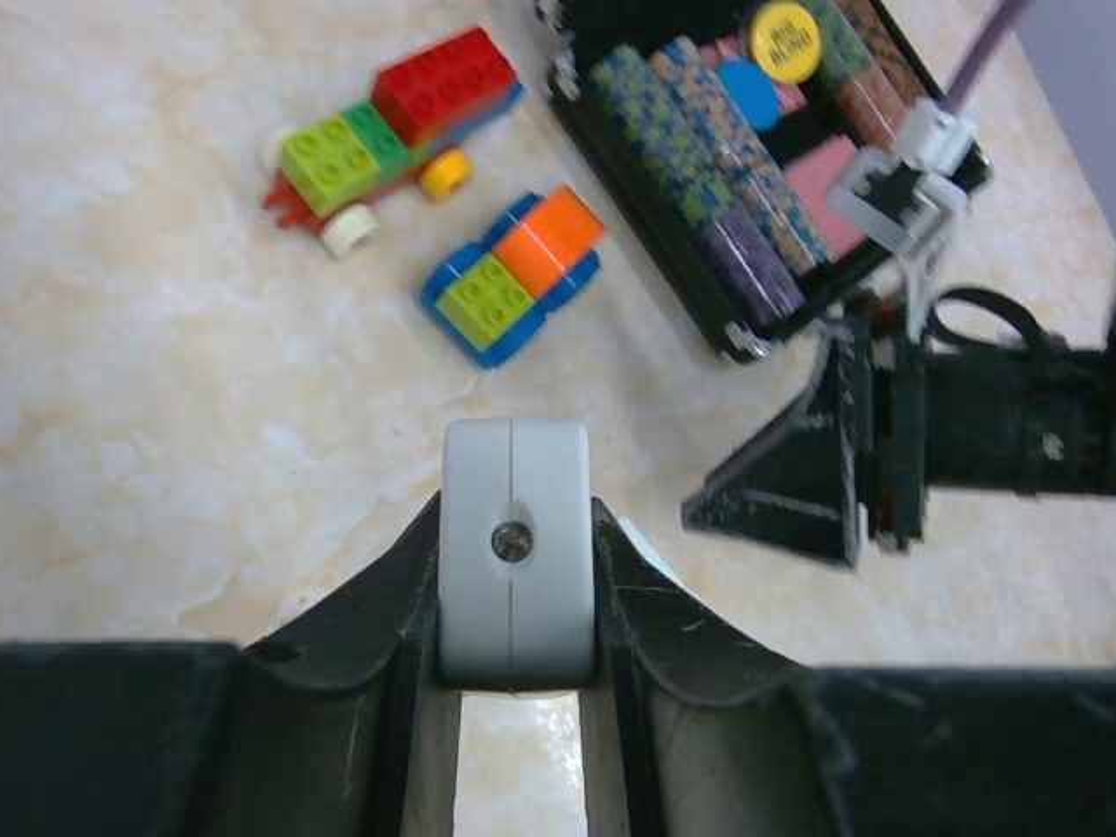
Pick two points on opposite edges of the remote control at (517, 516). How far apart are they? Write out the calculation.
Actual size ≈ 3.4 cm
Endpoints: (517, 419), (517, 691)
Apparent size = 691 - 419 = 272 px
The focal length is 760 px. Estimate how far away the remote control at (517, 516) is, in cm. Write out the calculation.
Distance = focal length × actual size / apparent size = 760 × 3.4 / 272 = 9.5 cm
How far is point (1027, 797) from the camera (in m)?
0.030
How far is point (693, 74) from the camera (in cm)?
43.7
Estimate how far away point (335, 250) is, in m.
0.358
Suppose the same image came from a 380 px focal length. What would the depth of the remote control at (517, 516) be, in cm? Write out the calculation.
Distance = focal length × actual size / apparent size = 380 × 3.4 / 272 = 4.8 cm
